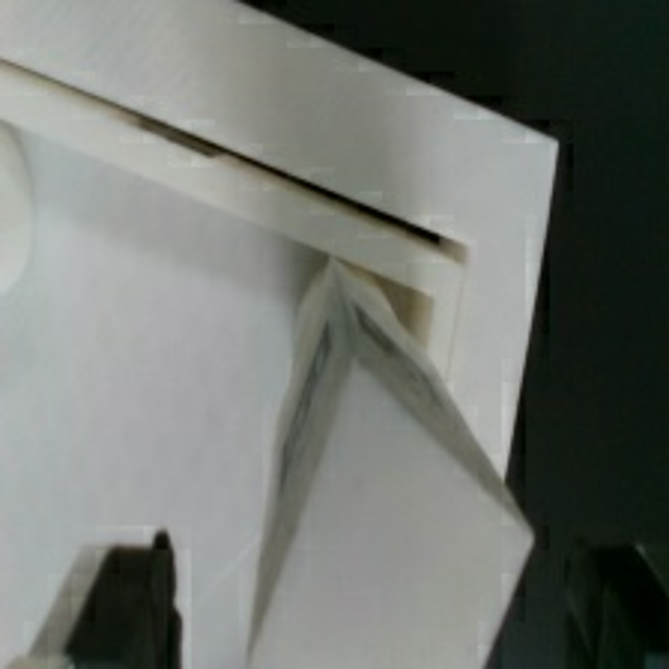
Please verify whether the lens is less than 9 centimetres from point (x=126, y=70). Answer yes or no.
No
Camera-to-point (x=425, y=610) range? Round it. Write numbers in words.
Seven centimetres
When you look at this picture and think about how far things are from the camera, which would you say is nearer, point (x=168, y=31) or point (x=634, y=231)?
Point (x=168, y=31)
